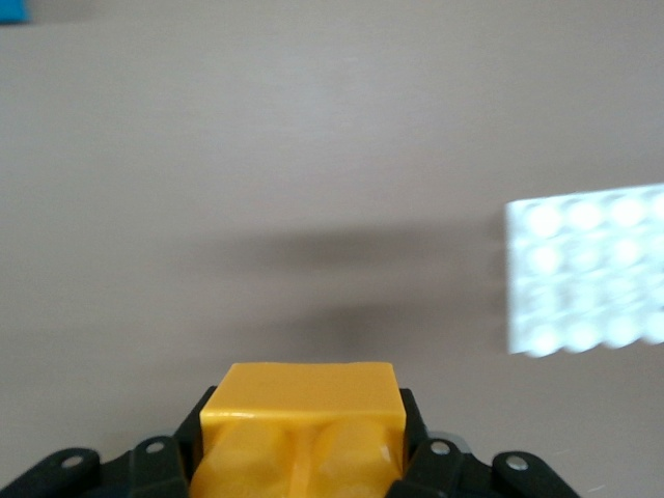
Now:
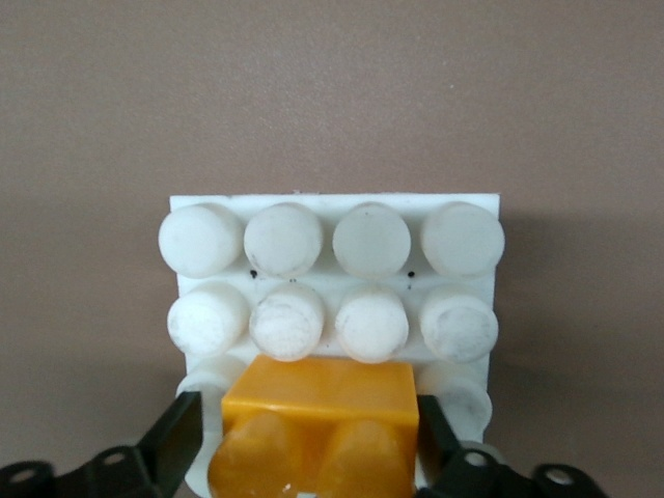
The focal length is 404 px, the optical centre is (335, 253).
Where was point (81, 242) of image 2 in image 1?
[455, 229]
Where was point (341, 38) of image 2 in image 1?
[598, 114]
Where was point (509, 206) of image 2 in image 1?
out of view
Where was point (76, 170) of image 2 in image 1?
[456, 190]
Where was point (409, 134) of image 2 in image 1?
[629, 157]
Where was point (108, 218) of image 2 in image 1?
[471, 214]
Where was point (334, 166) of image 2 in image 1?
[592, 176]
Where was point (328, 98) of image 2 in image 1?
[590, 143]
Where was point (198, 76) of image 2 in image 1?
[526, 137]
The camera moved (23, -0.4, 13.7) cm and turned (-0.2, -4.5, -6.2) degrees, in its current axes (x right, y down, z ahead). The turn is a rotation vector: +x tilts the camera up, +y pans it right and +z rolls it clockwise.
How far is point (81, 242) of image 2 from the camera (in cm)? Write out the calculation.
Same point in image 1: (455, 229)
Lens distortion: small
With the camera's turn undone = (455, 229) rotated by (0.2, 4.5, 6.2) degrees = (492, 242)
Parallax in x = 492 − 81 = 411 px
Pixels from centre = 492 − 335 = 157 px
Depth = (focal length × move right − pixels from centre × move ahead) / parallax = (404 × 23 − 157 × 13.7) / 411 = (9292 − 2150.9) / 411 = 7141.1 / 411 = 17.4 cm
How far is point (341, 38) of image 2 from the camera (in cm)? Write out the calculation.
Same point in image 1: (598, 114)
Lens distortion: small
With the camera's turn undone = (598, 114) rotated by (0.2, 4.5, 6.2) degrees = (661, 137)
Parallax in x = 661 − 341 = 320 px
Pixels from centre = 661 − 335 = 326 px
Depth = (focal length × move right − pixels from centre × move ahead) / parallax = (404 × 23 − 326 × 13.7) / 320 = (9292 − 4466.2) / 320 = 4825.8 / 320 = 15.1 cm
